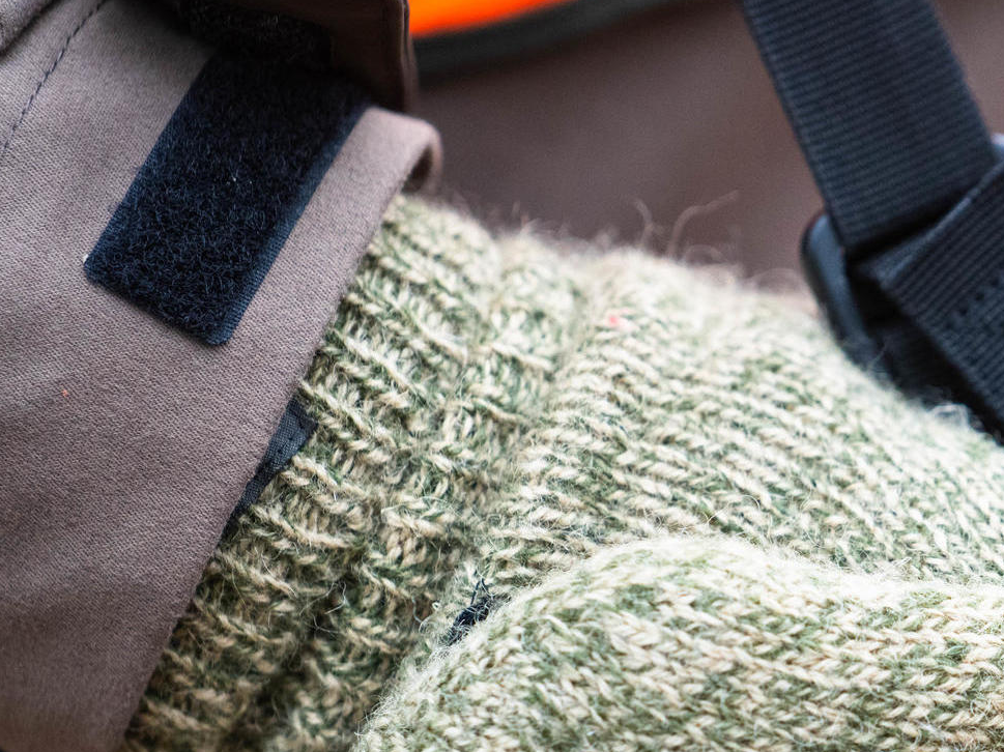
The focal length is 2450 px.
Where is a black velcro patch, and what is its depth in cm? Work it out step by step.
Pixel: (222, 190)
Edges: (141, 306), (305, 69)
Size in pixels = √((305 - 141)² + (306 - 69)²) = 288 px
Physical size ≈ 4.1 cm
Depth = focal length · physical size / size in pixels = 2450 · 4.1 / 288 = 34.9 cm
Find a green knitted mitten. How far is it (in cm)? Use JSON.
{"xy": [727, 716], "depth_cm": 32.3}
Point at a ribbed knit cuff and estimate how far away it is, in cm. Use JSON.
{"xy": [354, 519], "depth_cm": 34.8}
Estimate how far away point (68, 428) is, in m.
0.34
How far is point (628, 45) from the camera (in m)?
0.42
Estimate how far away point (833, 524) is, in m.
0.35
